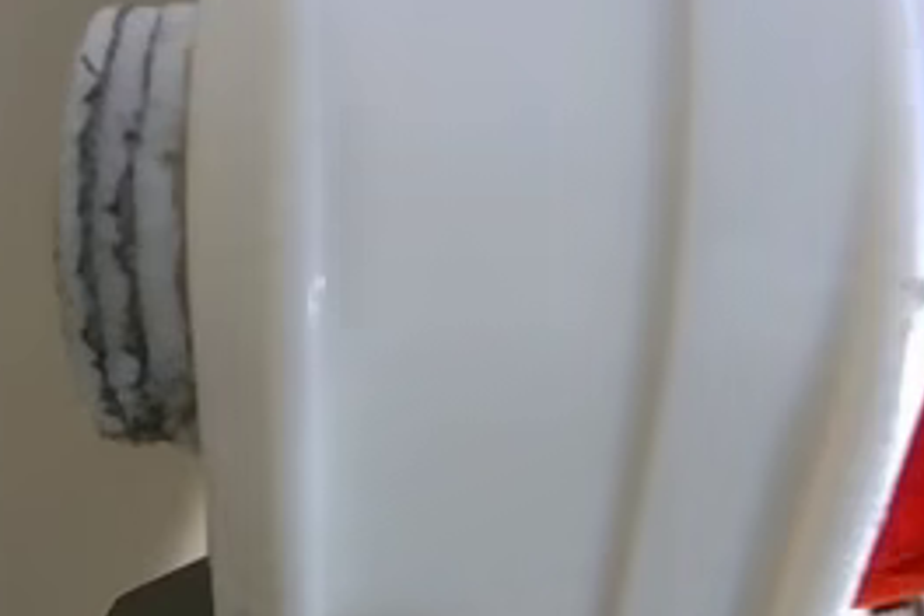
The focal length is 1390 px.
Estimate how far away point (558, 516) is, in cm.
5.9
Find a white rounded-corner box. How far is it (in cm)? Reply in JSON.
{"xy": [516, 225], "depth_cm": 5.7}
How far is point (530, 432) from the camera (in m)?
0.06
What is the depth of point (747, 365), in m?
0.06
